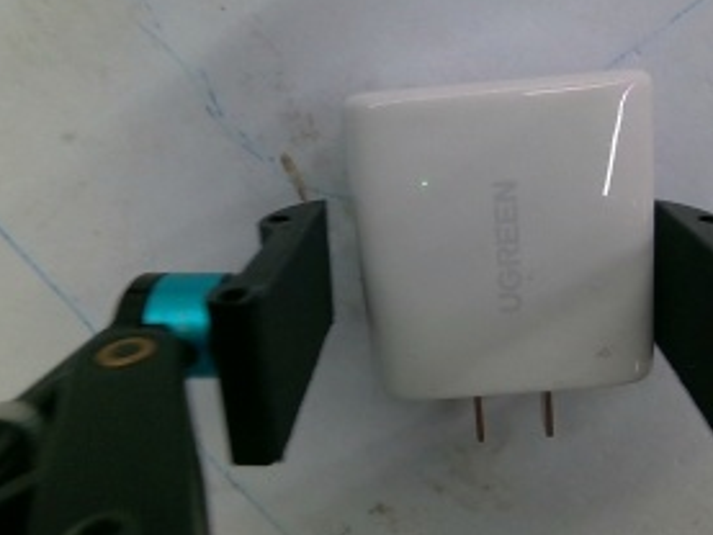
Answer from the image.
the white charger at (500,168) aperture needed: 0.044 metres
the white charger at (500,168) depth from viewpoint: 0.086 metres
